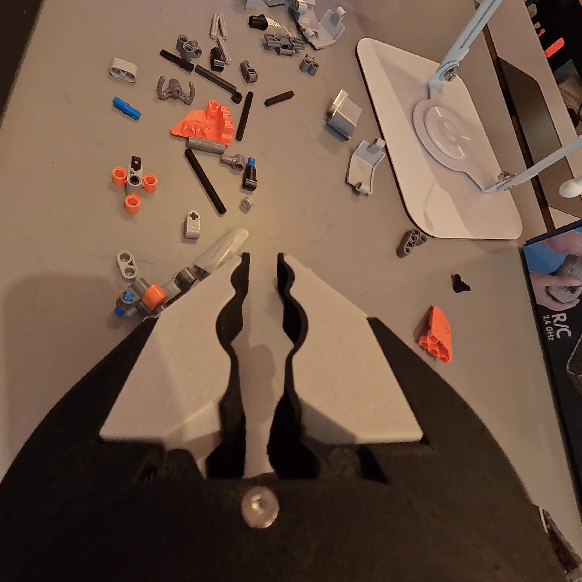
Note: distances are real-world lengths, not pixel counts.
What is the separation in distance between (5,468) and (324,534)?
0.463ft

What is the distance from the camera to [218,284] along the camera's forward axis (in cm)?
10.7

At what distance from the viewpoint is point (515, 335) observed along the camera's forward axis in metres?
0.302

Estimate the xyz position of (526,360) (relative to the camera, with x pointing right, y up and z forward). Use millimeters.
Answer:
(200, -60, 297)

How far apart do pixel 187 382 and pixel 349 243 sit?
0.626 feet

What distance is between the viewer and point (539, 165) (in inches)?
11.38

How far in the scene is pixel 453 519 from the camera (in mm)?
55

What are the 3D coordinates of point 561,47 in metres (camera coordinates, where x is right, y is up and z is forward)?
(1.512, 1.384, 1.946)

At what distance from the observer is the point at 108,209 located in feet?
0.539

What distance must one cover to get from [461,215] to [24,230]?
0.337 meters

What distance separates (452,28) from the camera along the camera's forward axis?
44.8 cm

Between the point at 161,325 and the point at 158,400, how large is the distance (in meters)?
0.026

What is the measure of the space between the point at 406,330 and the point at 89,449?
221 mm

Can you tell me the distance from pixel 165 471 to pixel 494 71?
612mm

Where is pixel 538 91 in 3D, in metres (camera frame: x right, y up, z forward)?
(0.373, 0.306, 0.523)

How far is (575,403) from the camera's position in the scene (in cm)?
28.4

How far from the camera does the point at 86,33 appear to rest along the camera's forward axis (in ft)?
0.616

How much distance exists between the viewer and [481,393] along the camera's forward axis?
0.849 ft
